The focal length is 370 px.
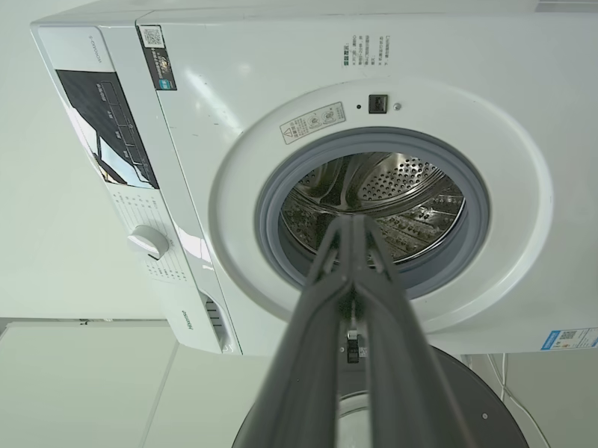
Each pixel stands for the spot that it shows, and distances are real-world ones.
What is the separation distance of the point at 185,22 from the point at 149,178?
0.211 meters

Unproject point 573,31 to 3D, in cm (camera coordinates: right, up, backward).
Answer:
(27.5, 19.4, -32.9)

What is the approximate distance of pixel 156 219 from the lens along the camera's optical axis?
1.827 feet

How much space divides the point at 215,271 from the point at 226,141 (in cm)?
23.9

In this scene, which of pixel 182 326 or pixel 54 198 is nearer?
pixel 182 326

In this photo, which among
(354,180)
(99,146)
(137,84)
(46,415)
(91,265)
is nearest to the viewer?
(137,84)

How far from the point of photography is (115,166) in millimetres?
509

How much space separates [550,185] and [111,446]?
138.4 cm

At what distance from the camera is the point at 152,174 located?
501mm

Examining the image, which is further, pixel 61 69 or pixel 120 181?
pixel 120 181

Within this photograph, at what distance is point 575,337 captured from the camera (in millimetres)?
654

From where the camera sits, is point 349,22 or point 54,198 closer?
point 349,22

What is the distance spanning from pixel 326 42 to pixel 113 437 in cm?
135.2

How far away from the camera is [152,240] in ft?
1.877

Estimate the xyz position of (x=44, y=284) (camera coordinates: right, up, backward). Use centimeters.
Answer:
(-102.7, -24.5, -163.7)

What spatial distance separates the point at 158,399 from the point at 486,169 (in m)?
1.307

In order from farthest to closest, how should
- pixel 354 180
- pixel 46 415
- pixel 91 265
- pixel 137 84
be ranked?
pixel 91 265 > pixel 46 415 > pixel 354 180 > pixel 137 84

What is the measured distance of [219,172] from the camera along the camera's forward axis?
1.599 feet

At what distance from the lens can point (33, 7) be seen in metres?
0.974

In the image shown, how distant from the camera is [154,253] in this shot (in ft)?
1.900

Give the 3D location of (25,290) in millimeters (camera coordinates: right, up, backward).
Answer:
(-1128, -273, -1678)

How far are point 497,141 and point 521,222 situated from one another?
0.487ft

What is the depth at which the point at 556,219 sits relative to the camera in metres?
0.479
